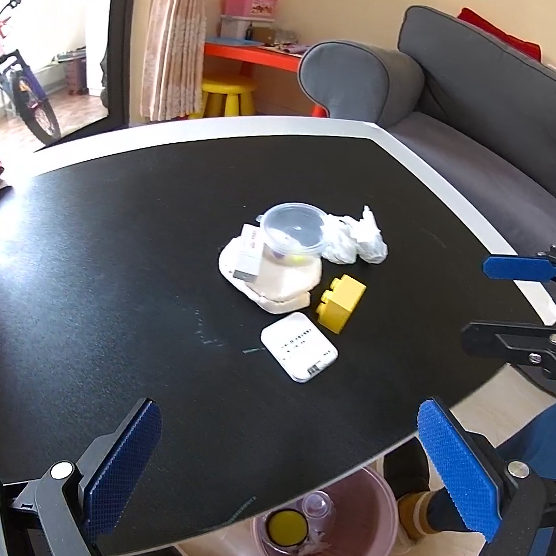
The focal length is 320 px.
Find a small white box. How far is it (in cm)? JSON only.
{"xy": [249, 255], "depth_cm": 24.1}
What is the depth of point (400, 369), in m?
0.239
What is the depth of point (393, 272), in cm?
30.3
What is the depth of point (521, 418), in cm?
75.0
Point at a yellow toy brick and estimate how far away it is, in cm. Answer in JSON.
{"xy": [341, 296], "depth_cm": 22.8}
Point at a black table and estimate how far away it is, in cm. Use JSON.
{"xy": [106, 301], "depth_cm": 22.1}
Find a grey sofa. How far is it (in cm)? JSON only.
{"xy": [494, 110], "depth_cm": 74.3}
